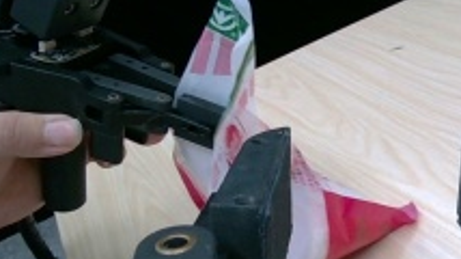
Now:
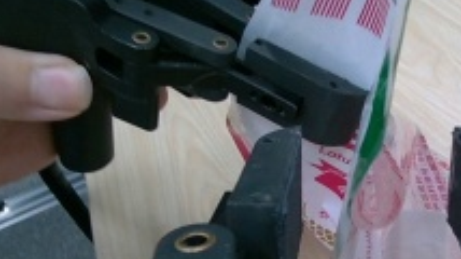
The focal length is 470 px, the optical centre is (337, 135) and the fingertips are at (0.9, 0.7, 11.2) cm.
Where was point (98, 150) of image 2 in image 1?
[75, 189]
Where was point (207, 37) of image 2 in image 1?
[153, 95]
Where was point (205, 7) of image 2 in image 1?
[150, 79]
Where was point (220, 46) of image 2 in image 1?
[161, 99]
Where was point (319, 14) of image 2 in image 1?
[218, 74]
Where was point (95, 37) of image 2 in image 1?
[85, 99]
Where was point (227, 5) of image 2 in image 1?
[164, 77]
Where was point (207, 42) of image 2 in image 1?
[153, 97]
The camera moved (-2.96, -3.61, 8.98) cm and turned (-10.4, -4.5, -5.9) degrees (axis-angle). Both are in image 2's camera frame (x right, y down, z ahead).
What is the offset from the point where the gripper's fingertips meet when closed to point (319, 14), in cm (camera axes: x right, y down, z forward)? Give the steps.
In image 1: (218, 74)
Lens distortion: small
Without the rotation = (218, 74) rotated by (10.4, 4.5, 5.9) degrees = (264, -25)
Shift in x = 264 − 319 = -55 px
Pixels from centre = 264 − 337 = -73 px
Depth = (focal length × move right − pixels from centre × move ahead) / shift = (470 × (-2.96) − (-73) × 8.98) / (-55) = (-1391.2 − (-655.54)) / (-55) = -735.66 / (-55) = 13.4 cm
Right of the camera = (x − centre x) × depth / focal length = (319 − 337) × 13.4 / 470 = -0.5 cm
Down from the camera = (y − centre y) × depth / focal length = (14 − 135) × 13.4 / 470 = -3.4 cm
Offset = (right, down, depth) − fingertips = (-0.5, -3.4, 13.4) − (0.9, 0.7, 11.2) = (-1.4, -4.1, 2.2) cm
Between the fingers? no
